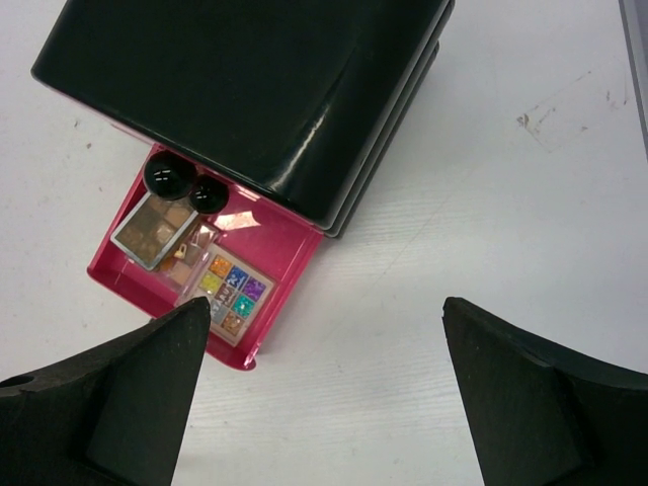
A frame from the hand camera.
the multicoloured palette at <231, 294> or the black box at <253, 91> farther away:
the multicoloured palette
the small brown palette at <155, 228> camera range:
14.0 in
the point at <402, 307> z-depth:
14.5 in
